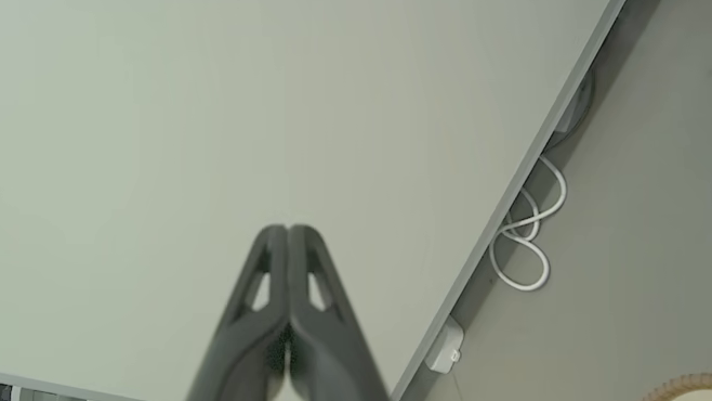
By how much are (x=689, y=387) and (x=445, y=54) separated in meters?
0.46

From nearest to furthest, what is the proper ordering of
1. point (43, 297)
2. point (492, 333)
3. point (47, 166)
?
point (47, 166) → point (43, 297) → point (492, 333)

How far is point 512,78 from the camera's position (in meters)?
0.74

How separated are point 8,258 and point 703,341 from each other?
2.927 feet

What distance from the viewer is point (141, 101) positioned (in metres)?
0.67

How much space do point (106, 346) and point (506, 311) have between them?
0.66 metres

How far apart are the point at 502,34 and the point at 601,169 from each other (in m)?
0.23

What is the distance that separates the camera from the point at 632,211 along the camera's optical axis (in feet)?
2.29

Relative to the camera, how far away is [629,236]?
0.69 metres

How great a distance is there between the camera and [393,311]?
89.7cm

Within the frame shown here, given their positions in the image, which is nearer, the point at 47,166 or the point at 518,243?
the point at 47,166

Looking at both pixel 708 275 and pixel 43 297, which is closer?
pixel 708 275

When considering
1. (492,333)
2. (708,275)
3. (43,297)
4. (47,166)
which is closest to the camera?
(708,275)

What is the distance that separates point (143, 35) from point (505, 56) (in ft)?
1.52

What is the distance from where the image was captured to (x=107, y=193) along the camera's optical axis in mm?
715

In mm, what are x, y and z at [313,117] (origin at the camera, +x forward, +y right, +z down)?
(715, -59, -112)

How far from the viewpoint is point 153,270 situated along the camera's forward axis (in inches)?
30.98

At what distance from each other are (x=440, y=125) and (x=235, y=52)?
0.29m

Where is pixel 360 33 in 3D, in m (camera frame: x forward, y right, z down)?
(0.674, 0.004, -0.210)

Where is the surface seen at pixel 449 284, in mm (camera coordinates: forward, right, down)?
(887, 150, 138)

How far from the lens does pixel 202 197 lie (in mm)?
742

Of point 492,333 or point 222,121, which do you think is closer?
point 222,121

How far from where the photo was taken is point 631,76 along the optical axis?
2.483ft
